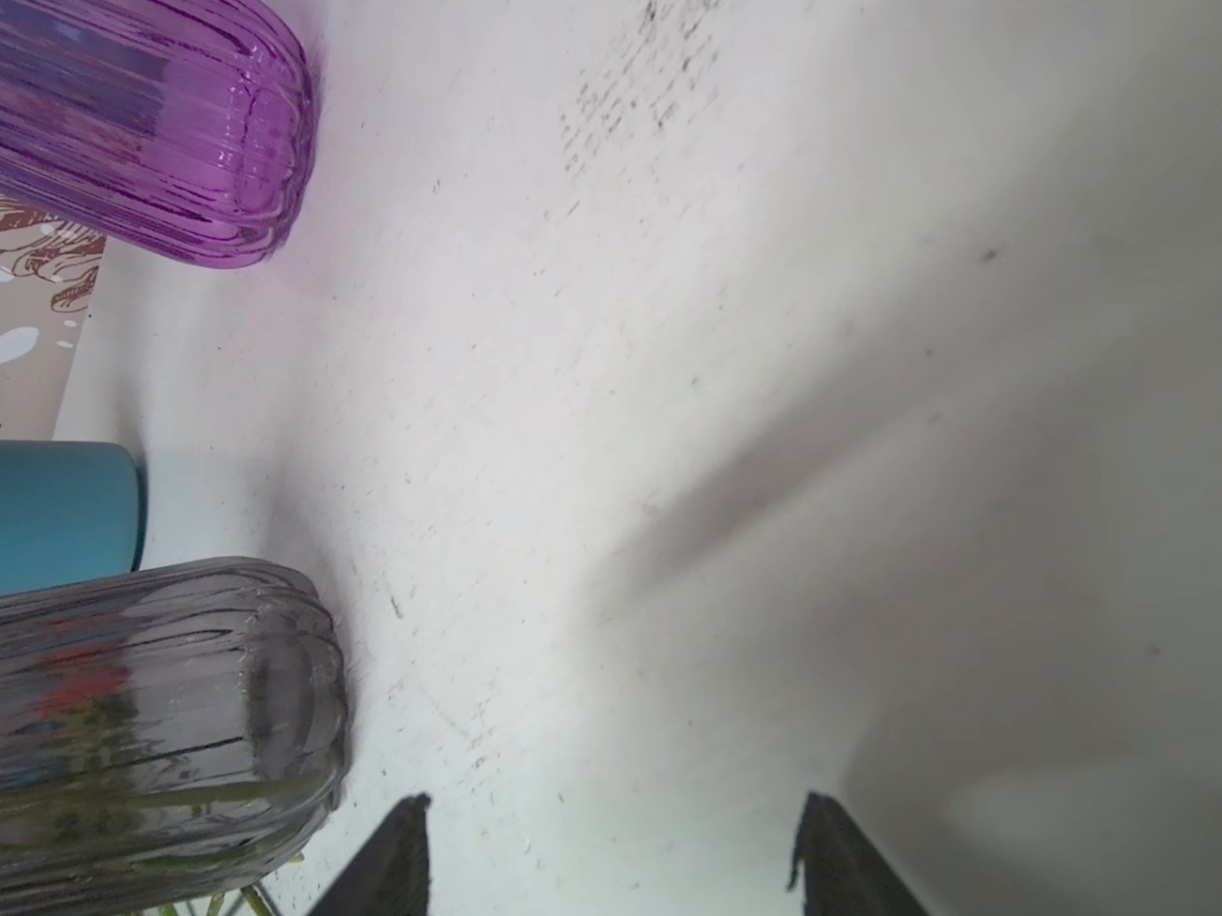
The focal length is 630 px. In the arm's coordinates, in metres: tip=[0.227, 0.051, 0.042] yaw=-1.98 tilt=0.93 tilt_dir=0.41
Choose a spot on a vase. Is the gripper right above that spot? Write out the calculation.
Vase: at (13, 743)
Where the gripper would land: (727, 774)
Error right in the picture ≈ -0.168 m
Error up in the picture ≈ -0.009 m (measured parallel to the ground, though from here the point appears above the landing spot)
Picture right, in the arm's axes = (cos(yaw), sin(yaw)) = (cos(-1.98), sin(-1.98)) = (-0.398, -0.917)
Picture up, in the arm's axes = (-sin(yaw), cos(yaw)) = (0.917, -0.398)
Move = error right × picture right + error up × picture up = -0.168 × (-0.398, -0.917) + (-0.009) × (0.917, -0.398) = (0.059, 0.158) m
Goal = tip + move = (0.227, 0.051) + (0.059, 0.158) = (0.286, 0.209) m
Distance to move = √(0.059² + 0.158²) = 0.169 m
Lined up (within 0.02 m)? 0.169 ≥ 0.02, so no
